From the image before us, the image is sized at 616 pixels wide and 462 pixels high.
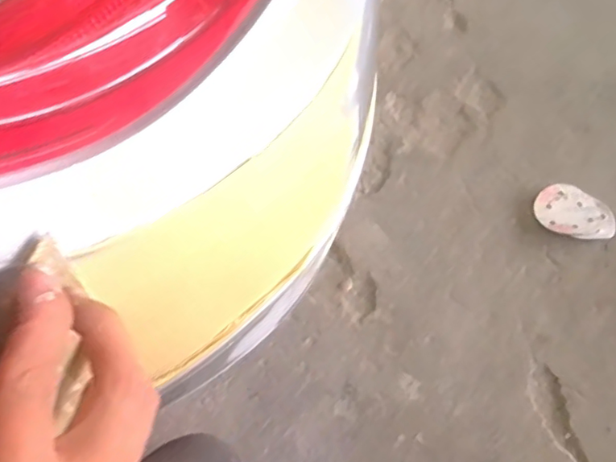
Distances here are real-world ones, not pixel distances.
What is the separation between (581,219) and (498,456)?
45.5cm

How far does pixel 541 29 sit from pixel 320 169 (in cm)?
113.3

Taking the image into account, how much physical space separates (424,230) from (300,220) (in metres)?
0.648

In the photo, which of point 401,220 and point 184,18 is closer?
point 184,18

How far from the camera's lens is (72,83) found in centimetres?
21.1

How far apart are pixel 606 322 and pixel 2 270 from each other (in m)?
0.902

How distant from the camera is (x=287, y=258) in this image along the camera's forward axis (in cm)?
38.6

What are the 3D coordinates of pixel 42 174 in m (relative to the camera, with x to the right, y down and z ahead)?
(-0.105, -0.022, 0.219)

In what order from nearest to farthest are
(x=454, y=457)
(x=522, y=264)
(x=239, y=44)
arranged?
(x=239, y=44) → (x=454, y=457) → (x=522, y=264)

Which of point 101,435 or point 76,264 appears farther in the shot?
point 76,264

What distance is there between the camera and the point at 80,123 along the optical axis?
22.2 centimetres

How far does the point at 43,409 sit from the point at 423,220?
0.859 metres

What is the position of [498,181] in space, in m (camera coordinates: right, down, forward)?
(0.378, -0.098, 1.035)

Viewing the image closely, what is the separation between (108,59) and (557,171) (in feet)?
3.270

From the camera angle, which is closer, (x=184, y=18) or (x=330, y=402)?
(x=184, y=18)

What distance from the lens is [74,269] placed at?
23.9 cm

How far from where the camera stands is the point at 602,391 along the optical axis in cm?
80.9

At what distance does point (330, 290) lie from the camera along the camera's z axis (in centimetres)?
92.4

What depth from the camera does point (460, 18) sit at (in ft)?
4.190

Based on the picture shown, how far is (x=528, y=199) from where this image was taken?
3.299ft

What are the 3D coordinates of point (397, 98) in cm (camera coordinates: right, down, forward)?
(19.6, -29.0, 115.9)

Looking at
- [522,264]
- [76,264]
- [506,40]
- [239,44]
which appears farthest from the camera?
[506,40]

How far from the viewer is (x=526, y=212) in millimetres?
987
